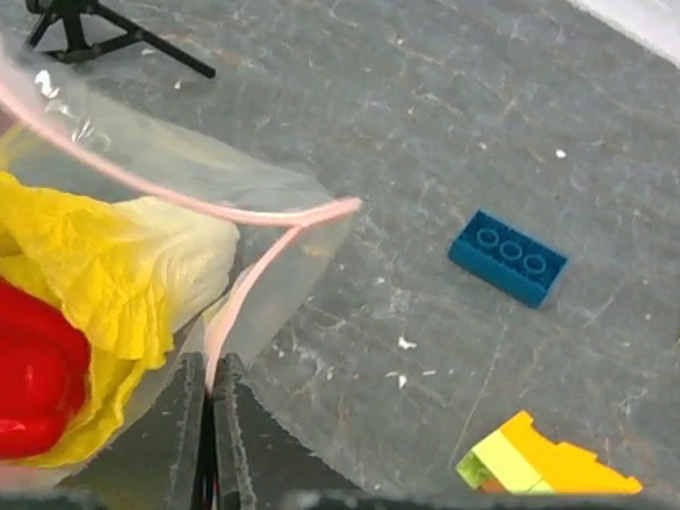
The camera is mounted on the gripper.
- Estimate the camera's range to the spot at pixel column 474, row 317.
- 0.456 metres
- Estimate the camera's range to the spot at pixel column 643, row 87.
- 0.598 metres
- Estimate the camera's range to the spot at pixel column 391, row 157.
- 0.523 metres
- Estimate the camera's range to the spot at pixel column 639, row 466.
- 0.416 metres
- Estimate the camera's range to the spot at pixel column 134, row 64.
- 0.546 metres
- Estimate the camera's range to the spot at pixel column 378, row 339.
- 0.438 metres
